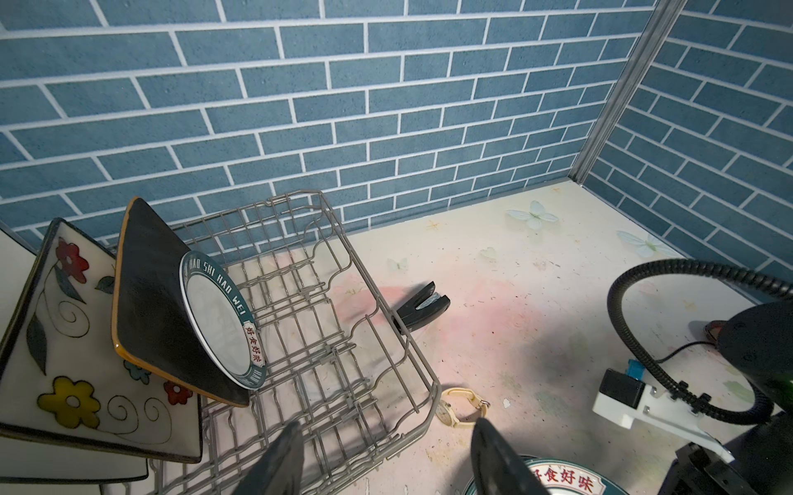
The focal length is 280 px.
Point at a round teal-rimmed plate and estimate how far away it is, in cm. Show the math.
Location: (219, 312)
Opposite edges: (187, 252), (257, 388)
Apparent span = sqrt((257 - 187)^2 + (388 - 252)^2) = 153 px
True span ≈ 17.6 cm
Distance = focal length * true span / apparent span = 280 * 17.6 / 153 = 32.2 cm
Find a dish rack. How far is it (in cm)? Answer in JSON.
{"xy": [351, 375], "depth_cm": 40.0}
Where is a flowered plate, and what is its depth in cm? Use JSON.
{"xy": [78, 397], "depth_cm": 22.8}
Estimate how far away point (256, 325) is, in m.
0.432
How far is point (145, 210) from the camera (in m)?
0.329
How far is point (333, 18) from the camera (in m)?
0.386
